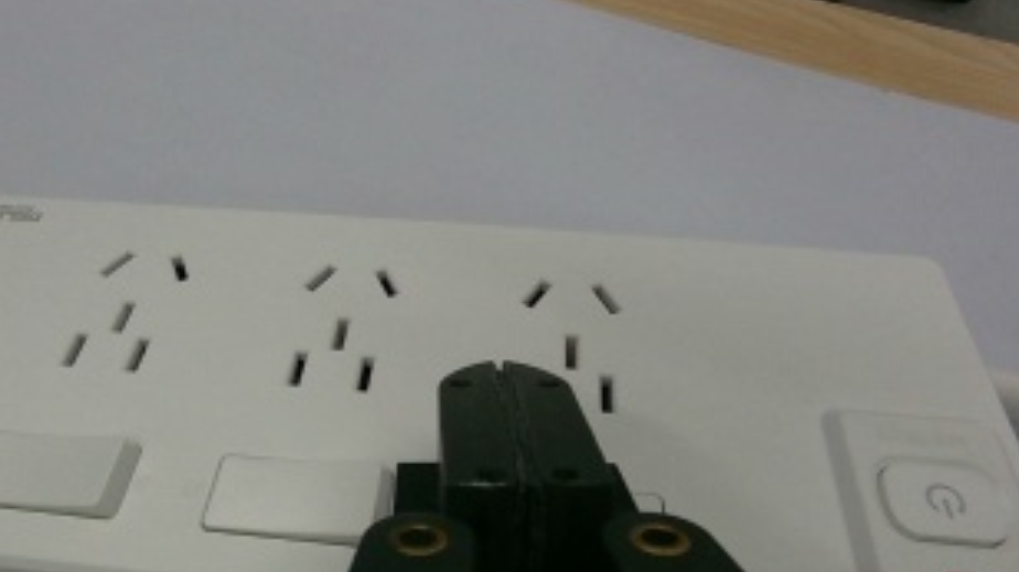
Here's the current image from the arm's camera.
Question: Rotating the image by a half turn, which half holds the power strip near (124, 418), left or right?
Answer: right

Question: Splitting the image down the middle, would the right piece hold less or more of the power button near (944, 504) than the left piece?
Answer: more

Question: Using column numbers that increase to the right, is the column of the power button near (944, 504) the smaller number compared with the power strip near (124, 418)?
Answer: no

